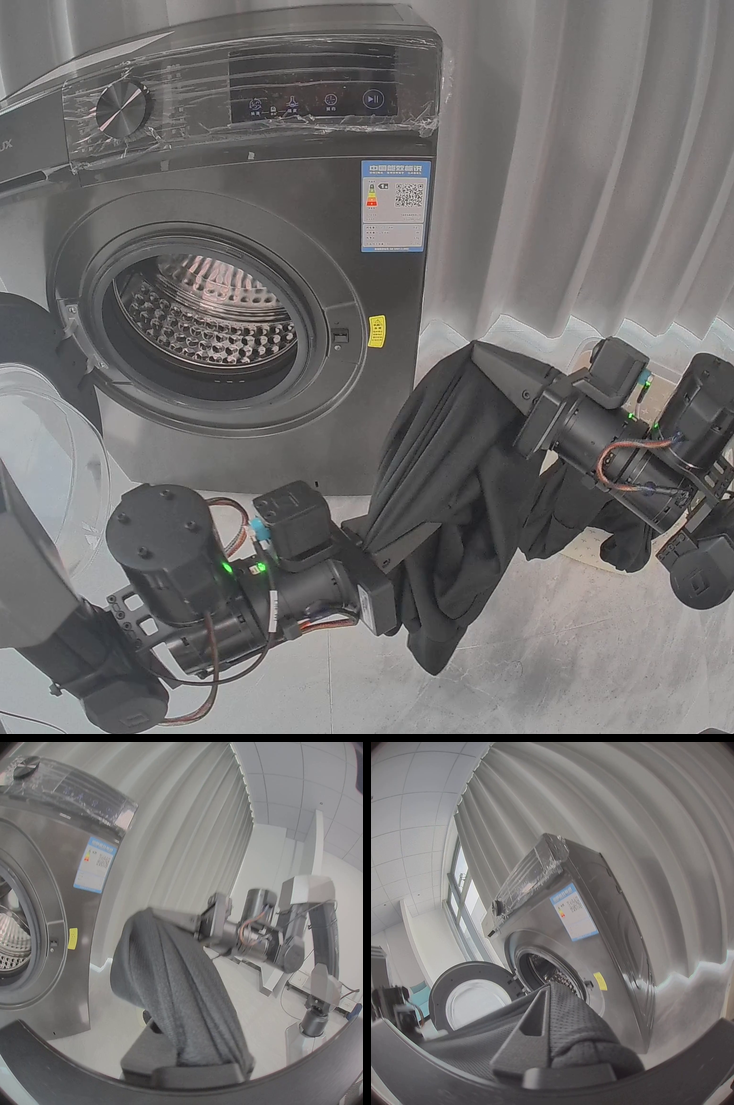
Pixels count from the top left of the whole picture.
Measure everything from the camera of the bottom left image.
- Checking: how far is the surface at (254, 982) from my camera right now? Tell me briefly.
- It's 1533 mm away.
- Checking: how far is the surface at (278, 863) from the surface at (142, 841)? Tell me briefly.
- They're about 2498 mm apart.
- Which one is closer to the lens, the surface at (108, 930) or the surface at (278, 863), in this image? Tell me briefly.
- That's the surface at (108, 930).
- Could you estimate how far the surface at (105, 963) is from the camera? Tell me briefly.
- About 840 mm.
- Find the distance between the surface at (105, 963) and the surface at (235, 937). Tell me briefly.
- Roughly 994 mm in a straight line.
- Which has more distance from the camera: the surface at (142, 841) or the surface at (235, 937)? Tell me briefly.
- The surface at (142, 841) is the more distant one.
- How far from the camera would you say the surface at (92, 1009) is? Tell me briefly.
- That's 466 mm.
